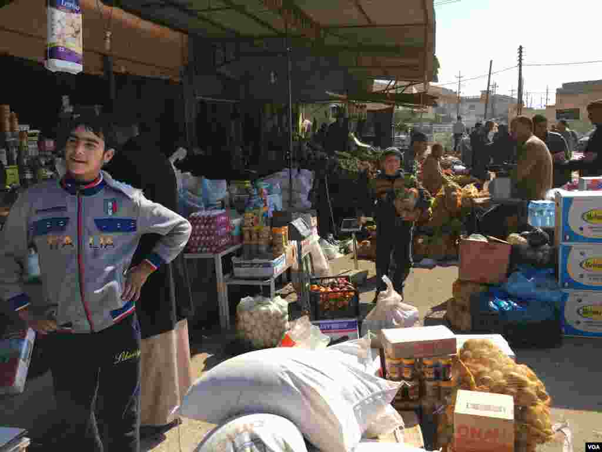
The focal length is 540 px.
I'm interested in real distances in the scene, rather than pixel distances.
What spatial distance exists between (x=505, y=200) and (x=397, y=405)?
4734 mm

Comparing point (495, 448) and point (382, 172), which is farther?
point (382, 172)

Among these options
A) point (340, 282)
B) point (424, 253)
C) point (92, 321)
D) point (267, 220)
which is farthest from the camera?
point (424, 253)

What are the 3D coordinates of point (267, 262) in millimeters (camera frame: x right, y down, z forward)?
(-343, 367, 5523)

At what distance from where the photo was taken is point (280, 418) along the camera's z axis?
2.02 meters

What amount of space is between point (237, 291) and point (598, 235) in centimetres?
397

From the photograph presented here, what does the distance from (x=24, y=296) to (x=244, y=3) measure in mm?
4926

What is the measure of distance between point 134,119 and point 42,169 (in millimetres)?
932

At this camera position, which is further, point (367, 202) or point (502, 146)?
point (502, 146)

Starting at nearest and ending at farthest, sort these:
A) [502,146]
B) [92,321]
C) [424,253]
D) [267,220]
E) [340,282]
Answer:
[92,321]
[340,282]
[267,220]
[424,253]
[502,146]

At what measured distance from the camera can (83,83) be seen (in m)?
6.10

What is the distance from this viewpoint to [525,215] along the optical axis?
6914 mm

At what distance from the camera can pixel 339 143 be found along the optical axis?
12656mm

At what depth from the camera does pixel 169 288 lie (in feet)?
11.3

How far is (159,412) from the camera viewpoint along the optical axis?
3.56 m

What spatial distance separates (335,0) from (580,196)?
11.2 ft

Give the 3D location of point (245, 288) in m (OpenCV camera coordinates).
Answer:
(-0.70, 0.78, 6.81)

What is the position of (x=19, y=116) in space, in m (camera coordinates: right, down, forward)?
(-2.77, -1.07, 5.36)

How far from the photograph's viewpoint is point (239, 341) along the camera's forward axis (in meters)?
4.98

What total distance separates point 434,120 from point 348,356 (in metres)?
46.7

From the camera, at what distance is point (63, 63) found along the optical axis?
118 inches

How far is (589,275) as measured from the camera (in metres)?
5.26
